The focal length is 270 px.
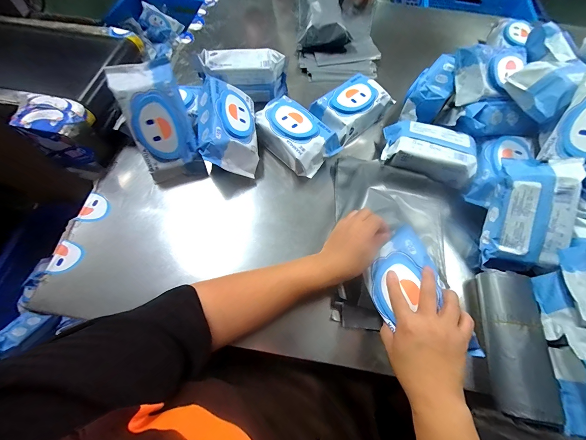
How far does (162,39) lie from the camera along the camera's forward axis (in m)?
1.157

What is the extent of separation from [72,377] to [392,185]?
54.7cm

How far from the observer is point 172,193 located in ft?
1.742

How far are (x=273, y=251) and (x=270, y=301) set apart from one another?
147 mm

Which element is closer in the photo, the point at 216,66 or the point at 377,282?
the point at 377,282

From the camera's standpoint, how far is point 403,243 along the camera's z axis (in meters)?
0.413

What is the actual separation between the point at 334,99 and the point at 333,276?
392 millimetres

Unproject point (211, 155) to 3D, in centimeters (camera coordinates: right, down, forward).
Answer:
(-14.9, -11.8, 48.4)

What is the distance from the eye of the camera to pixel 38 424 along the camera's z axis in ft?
0.544

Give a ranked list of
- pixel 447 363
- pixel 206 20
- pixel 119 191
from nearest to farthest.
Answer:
pixel 447 363
pixel 119 191
pixel 206 20

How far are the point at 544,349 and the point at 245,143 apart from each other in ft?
1.909

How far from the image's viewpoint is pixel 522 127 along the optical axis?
1.796 feet

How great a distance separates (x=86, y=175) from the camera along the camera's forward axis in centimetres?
58.6

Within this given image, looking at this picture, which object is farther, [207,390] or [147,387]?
[207,390]

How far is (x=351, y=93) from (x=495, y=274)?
441 millimetres

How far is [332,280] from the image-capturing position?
385mm

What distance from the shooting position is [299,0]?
0.761m

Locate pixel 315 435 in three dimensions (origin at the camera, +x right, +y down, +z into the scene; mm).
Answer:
(30, 293, 360)

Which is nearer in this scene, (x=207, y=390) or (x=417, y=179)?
(x=207, y=390)

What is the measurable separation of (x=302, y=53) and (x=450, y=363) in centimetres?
76.0

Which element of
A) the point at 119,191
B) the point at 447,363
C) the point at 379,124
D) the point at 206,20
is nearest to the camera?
the point at 447,363

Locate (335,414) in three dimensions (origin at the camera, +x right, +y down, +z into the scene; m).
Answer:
(0.064, 0.293, 0.400)

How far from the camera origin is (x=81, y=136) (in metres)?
0.496
